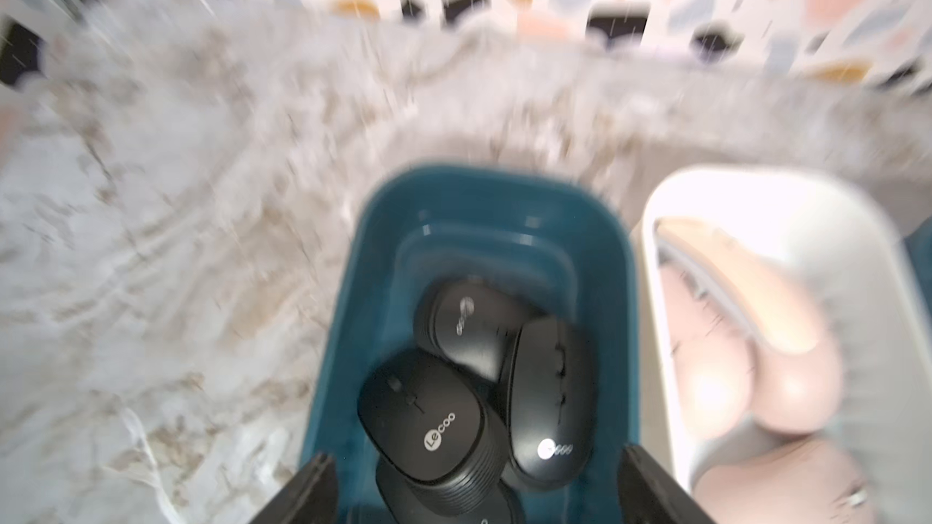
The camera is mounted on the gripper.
Toward the blue bin near 521,231: must the white bin near 801,217 shift left or right in the frame?
(A) right
(B) left
=> (B) left
Moving the white bin near 801,217 horizontally to reach the black mouse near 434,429: right or left?
(A) right
(B) left
=> (B) left
In the image, should the blue bin near 521,231 move up or down to reach the black mouse?
(A) down
(B) up
=> (A) down
Which direction on screen, down or up, brings the white bin near 801,217 to the black mouse?
(A) up
(B) down
=> (B) down
